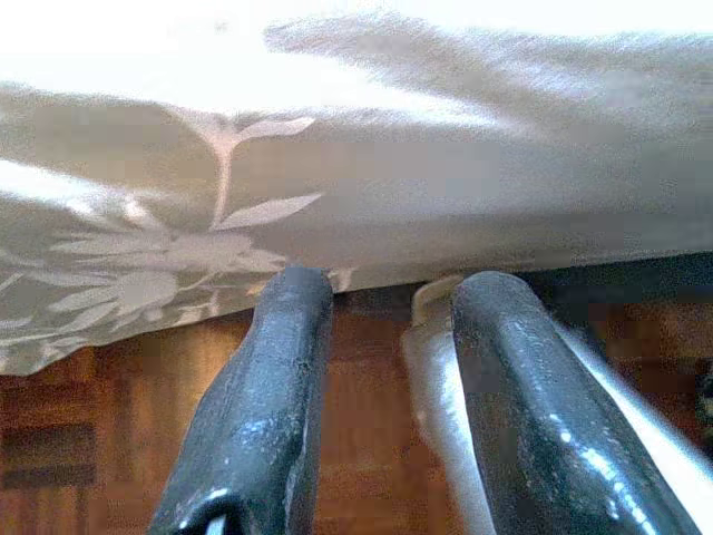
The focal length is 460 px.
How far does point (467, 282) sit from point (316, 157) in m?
0.080

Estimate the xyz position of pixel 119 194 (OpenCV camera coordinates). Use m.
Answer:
(-0.086, -0.026, 0.164)

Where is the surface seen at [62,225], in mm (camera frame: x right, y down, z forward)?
(-114, -16, 176)

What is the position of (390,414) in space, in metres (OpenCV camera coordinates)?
(0.039, 0.184, 0.570)

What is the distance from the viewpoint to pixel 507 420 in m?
0.068

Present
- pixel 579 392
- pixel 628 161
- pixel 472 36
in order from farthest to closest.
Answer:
pixel 628 161 → pixel 472 36 → pixel 579 392

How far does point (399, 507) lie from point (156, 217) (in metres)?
0.519

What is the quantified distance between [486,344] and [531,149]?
0.098 metres

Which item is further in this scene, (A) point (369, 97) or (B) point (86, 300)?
(B) point (86, 300)

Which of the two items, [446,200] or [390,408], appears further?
[390,408]

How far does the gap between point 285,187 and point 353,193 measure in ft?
0.081

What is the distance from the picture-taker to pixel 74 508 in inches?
23.63

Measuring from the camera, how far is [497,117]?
14.5cm

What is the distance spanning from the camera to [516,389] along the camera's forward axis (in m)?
0.065

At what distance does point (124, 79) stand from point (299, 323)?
114mm

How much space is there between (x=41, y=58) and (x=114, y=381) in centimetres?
56.5

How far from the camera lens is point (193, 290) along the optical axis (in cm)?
29.9

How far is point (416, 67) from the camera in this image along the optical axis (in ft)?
0.455

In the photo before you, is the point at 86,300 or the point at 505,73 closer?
the point at 505,73

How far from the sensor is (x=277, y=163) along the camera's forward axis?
6.17 inches

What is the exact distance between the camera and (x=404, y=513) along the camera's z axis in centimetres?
56.3

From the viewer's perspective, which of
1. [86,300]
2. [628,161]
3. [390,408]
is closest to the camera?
[628,161]

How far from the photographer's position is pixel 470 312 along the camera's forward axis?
89mm
